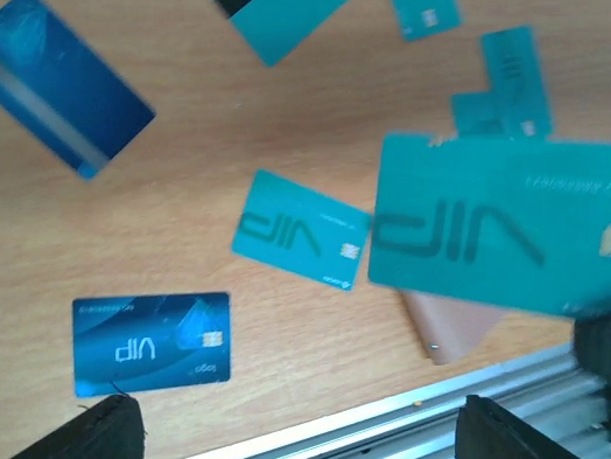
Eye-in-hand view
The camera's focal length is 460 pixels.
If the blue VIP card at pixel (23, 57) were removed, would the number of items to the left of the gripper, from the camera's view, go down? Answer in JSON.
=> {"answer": "yes"}
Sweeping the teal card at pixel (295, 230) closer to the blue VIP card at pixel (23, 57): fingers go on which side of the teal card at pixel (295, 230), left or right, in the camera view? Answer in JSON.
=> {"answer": "right"}
